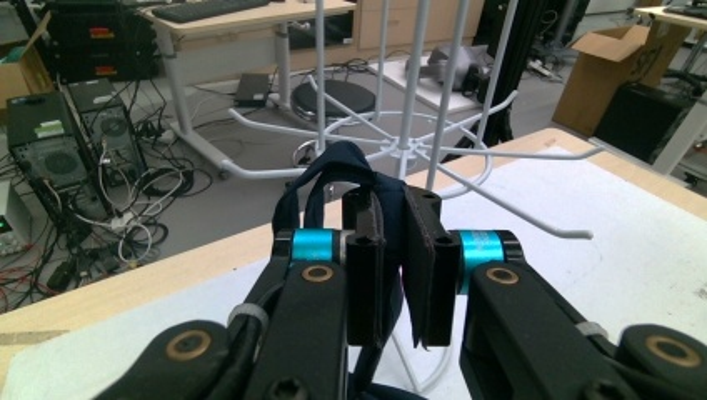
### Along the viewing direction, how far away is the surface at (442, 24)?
308.8 cm.

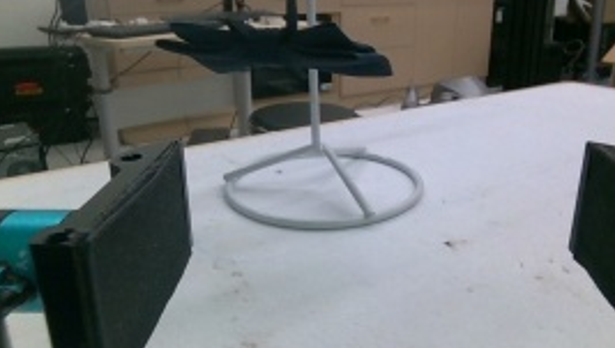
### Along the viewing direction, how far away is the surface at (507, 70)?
151.7 cm.

